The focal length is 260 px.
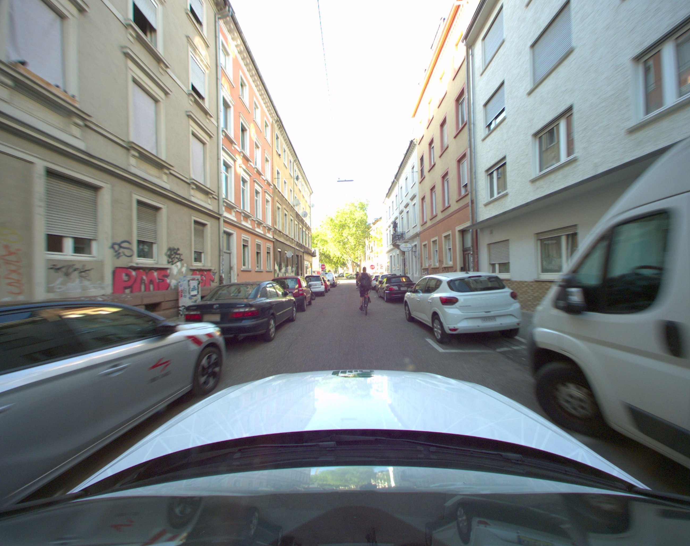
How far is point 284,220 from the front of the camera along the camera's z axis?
24.8m

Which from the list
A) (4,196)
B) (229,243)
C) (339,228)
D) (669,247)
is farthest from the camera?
(339,228)

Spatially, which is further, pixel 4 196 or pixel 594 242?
pixel 4 196

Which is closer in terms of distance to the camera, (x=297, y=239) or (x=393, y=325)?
(x=393, y=325)

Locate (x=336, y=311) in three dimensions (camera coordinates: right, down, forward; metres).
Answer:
(-0.32, 1.52, 10.24)

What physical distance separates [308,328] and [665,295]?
6768mm

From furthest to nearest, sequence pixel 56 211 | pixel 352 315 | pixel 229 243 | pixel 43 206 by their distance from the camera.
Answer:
1. pixel 229 243
2. pixel 352 315
3. pixel 56 211
4. pixel 43 206

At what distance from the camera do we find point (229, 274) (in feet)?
45.0

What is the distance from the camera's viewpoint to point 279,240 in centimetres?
2265

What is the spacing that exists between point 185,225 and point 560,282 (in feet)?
36.5

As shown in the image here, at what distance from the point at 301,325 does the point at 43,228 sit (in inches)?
232

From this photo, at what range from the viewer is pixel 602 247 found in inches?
79.7

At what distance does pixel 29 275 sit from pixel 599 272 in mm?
8685

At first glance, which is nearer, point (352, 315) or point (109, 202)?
point (109, 202)

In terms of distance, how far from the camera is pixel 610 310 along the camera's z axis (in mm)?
1976

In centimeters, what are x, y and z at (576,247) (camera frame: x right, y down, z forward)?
(209, -23, 230)

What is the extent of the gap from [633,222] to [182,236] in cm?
1123

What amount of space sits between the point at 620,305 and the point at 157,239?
10.7 meters

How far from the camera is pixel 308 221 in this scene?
38.9 metres

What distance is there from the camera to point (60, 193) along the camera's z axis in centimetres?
577

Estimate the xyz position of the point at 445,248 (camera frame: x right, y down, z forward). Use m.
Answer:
(6.05, -1.45, 15.50)

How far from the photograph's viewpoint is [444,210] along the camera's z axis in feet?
50.0

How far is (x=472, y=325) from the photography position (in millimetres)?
5188
